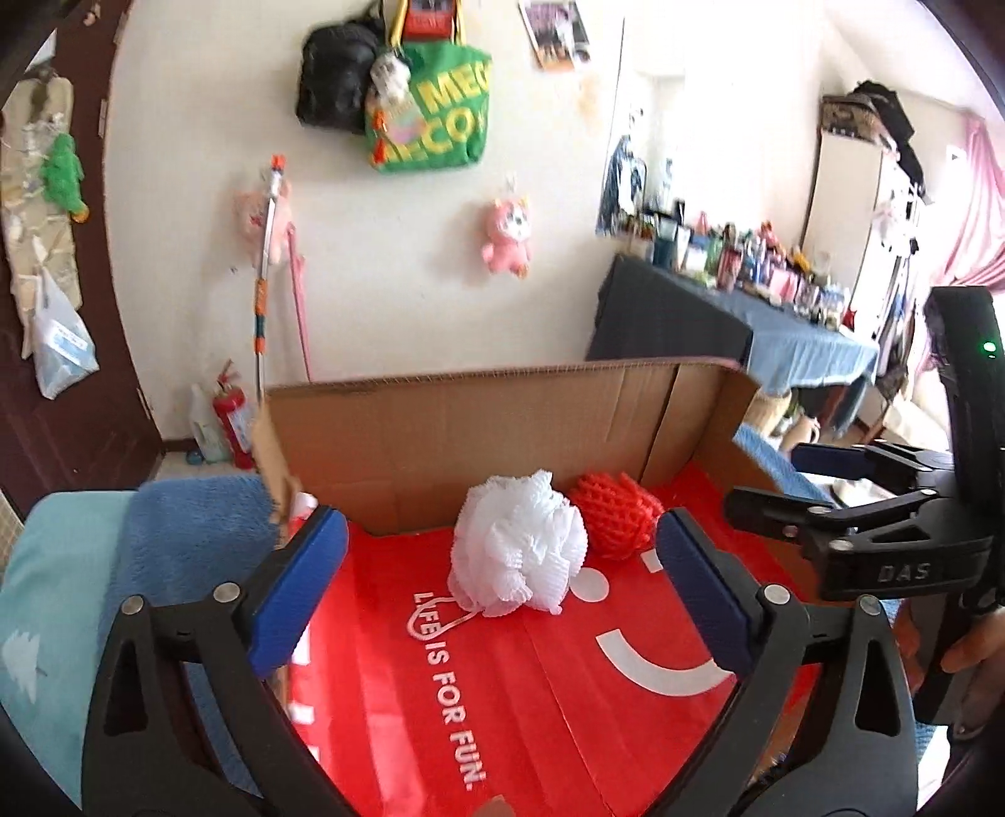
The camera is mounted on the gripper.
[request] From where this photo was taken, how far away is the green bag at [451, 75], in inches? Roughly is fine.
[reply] The green bag at [451, 75] sits about 28 inches away.
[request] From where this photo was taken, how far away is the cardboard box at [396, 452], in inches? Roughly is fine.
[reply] The cardboard box at [396, 452] sits about 9 inches away.
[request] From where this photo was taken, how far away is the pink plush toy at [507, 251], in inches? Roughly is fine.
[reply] The pink plush toy at [507, 251] sits about 44 inches away.
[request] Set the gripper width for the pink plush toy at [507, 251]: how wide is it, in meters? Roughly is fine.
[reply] My estimate is 0.12 meters.
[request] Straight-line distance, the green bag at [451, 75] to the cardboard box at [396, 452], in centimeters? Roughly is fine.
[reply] My estimate is 98 centimeters.
